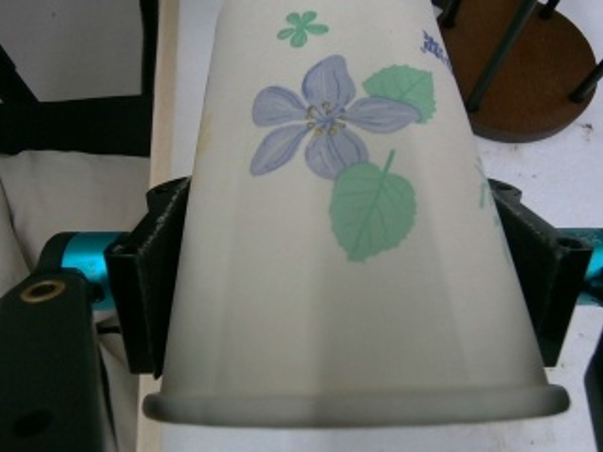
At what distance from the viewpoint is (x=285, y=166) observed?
7.8 centimetres

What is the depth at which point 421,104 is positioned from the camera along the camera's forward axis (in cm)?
8.7

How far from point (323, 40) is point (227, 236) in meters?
0.049

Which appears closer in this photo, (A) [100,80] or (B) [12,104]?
(B) [12,104]

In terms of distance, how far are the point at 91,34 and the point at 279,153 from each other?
1.205 metres

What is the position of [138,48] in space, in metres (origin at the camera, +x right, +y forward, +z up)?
(-0.414, 1.030, 0.453)

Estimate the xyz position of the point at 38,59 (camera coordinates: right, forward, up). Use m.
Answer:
(-0.665, 1.019, 0.422)

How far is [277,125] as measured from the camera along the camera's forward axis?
0.083 metres

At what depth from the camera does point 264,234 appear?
0.073 m

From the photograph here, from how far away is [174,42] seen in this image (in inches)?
10.90

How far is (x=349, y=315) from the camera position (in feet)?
0.211

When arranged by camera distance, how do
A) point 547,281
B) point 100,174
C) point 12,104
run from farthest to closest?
point 12,104, point 100,174, point 547,281

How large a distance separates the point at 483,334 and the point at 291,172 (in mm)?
43

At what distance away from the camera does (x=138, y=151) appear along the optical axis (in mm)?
455

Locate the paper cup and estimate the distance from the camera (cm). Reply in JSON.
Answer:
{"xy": [349, 245], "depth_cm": 7.0}

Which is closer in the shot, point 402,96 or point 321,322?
point 321,322

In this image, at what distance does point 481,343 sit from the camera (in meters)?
0.065

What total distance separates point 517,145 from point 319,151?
217mm
